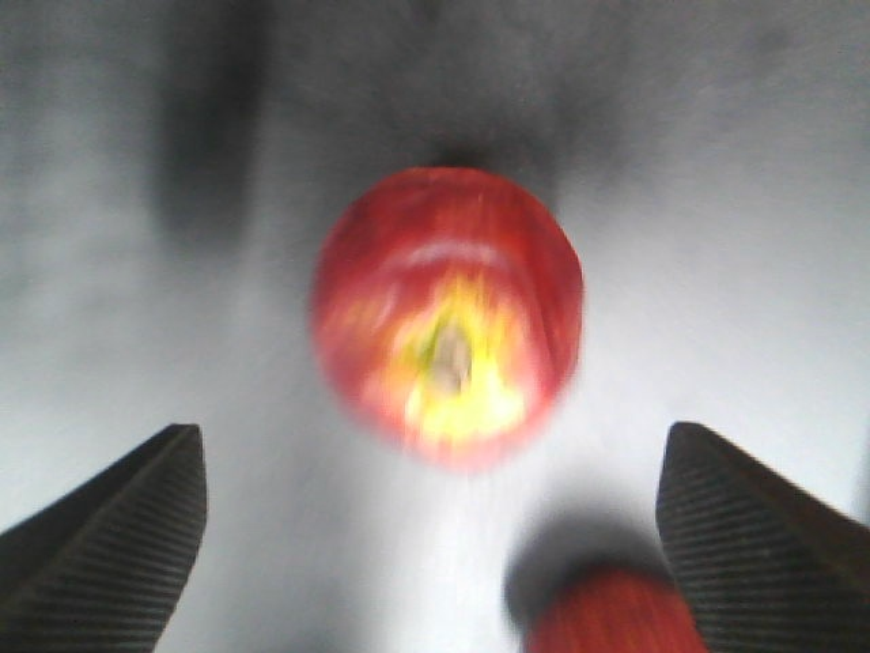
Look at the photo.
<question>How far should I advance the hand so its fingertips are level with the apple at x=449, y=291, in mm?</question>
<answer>For the fingertips to be even with the apple at x=449, y=291, the arm must advance 32 mm.</answer>
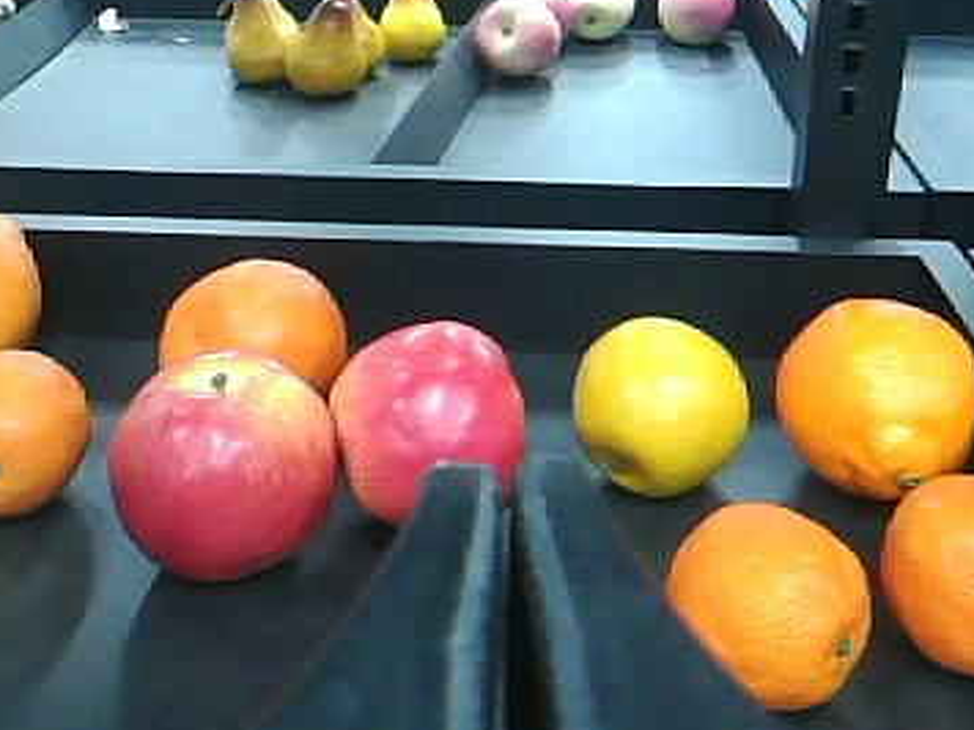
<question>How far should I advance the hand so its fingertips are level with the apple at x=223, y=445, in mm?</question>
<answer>For the fingertips to be even with the apple at x=223, y=445, the arm must advance 381 mm.</answer>
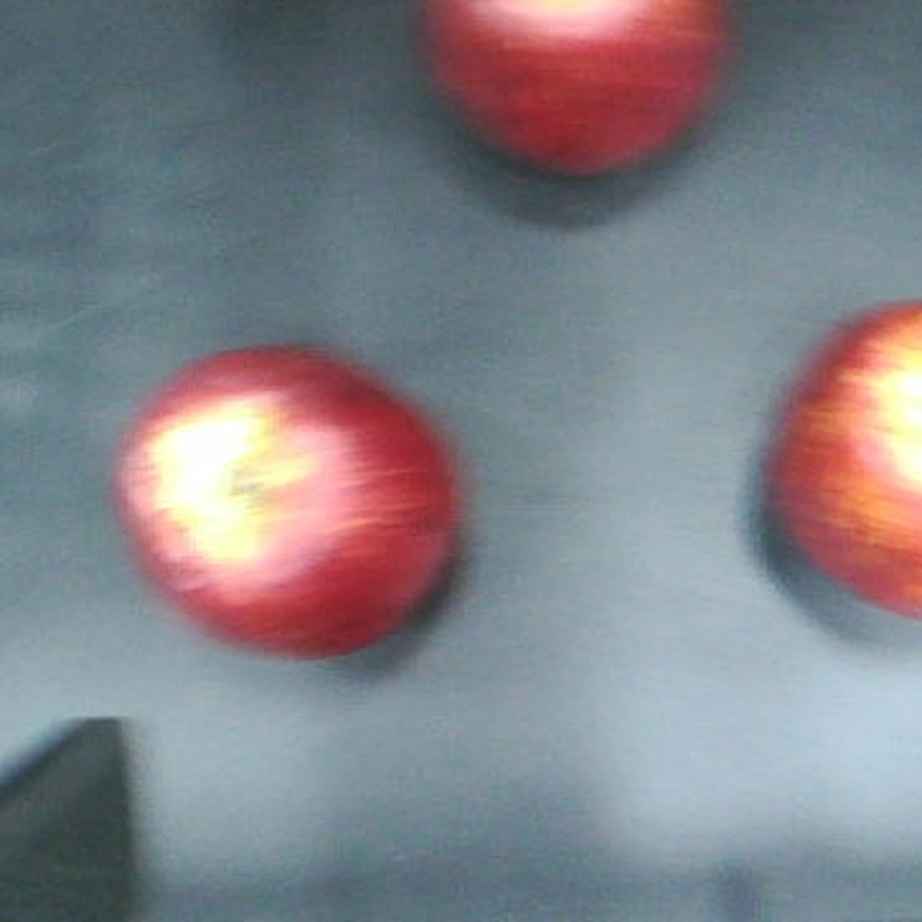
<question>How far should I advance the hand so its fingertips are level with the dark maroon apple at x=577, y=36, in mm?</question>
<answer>For the fingertips to be even with the dark maroon apple at x=577, y=36, the arm must advance 186 mm.</answer>
